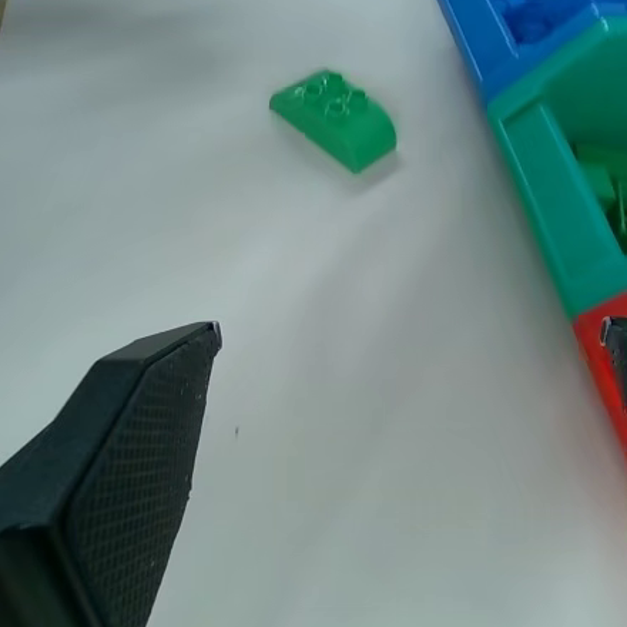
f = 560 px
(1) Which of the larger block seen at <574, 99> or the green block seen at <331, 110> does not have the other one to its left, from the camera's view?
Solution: the green block
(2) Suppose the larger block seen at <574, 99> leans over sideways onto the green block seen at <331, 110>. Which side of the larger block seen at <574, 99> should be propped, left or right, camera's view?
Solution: left
